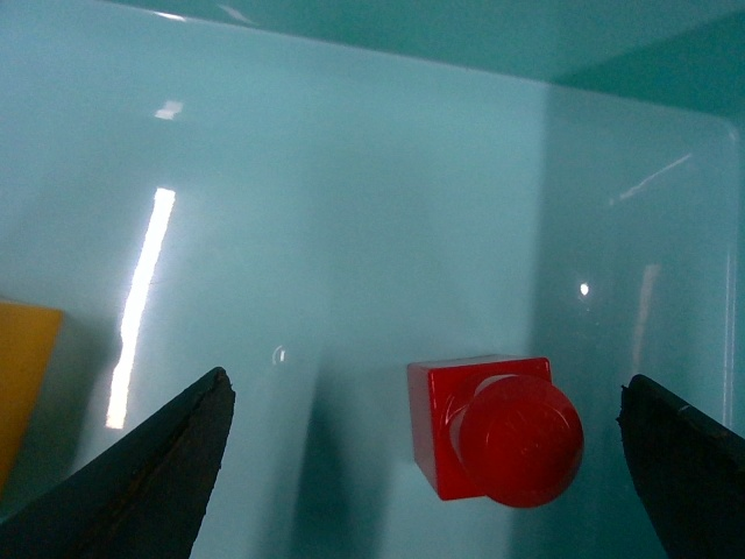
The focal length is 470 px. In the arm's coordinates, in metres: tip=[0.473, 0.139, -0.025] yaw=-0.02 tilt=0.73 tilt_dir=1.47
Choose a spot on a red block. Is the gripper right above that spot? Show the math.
Red block: pixel (494, 425)
Spot straight below the gripper: (407, 395)
Offset right in the image: about 0.013 m
Offset up in the image: about -0.005 m
Image right, in the arm's axes = (cos(yaw), sin(yaw)) = (cos(-0.02), sin(-0.02)) = (1.000, -0.020)
Image up, in the arm's axes = (-sin(yaw), cos(yaw)) = (0.020, 1.000)
Move = offset right * image right + offset up * image up = 0.013 * (1.000, -0.020) + (-0.005) * (0.020, 1.000) = (0.013, -0.005) m
New position = tip + move = (0.473, 0.139) + (0.013, -0.005) = (0.486, 0.134) m
Distance to move = sqrt(0.013^2 + (-0.005)^2) = 0.014 m
Lined up (within 0.02 m)? 0.014 < 0.02, so yes
